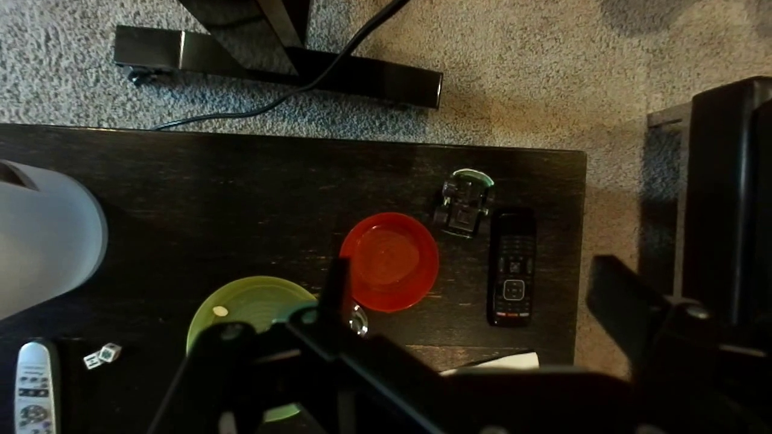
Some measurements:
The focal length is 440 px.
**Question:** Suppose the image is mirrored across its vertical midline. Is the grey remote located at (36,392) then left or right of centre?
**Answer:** Right

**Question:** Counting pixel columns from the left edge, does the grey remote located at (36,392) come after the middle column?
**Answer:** No

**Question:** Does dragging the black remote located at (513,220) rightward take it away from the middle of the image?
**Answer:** Yes

